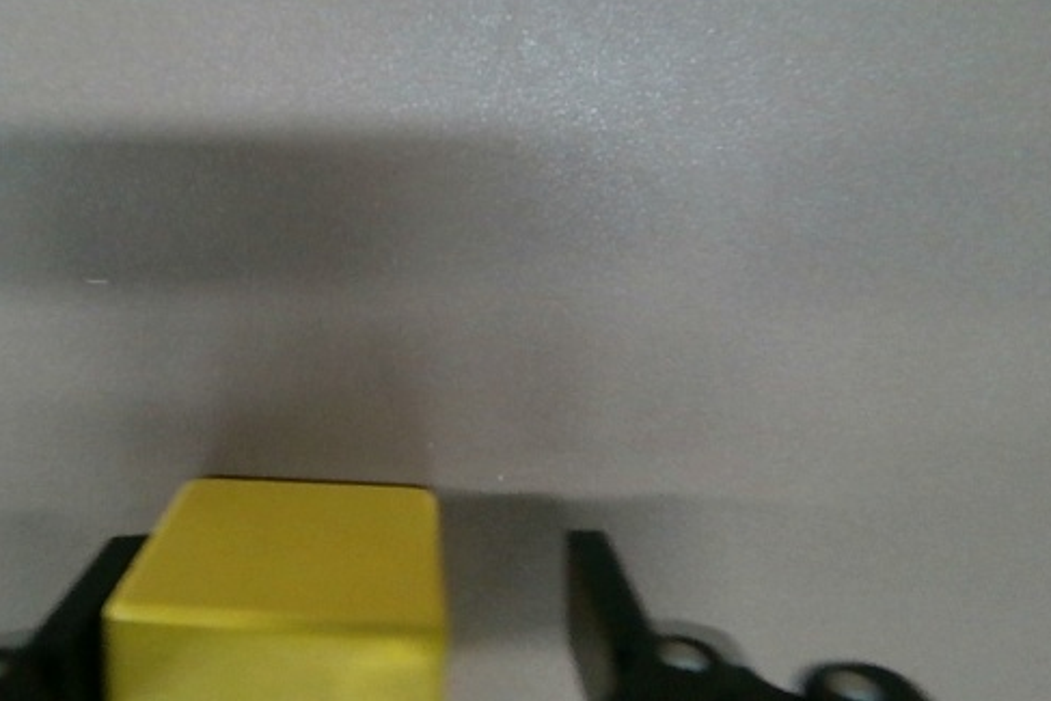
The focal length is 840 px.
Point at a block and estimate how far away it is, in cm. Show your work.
Pixel: (285, 598)
Opposite edges: (104, 624), (447, 624)
Span in the image = 447 - 104 = 343 px
True span ≈ 4.7 cm
Depth = focal length · true span / span in the image = 840 · 4.7 / 343 = 11.5 cm
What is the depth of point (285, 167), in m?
0.149
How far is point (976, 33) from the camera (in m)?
0.146
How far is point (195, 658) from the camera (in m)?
0.114
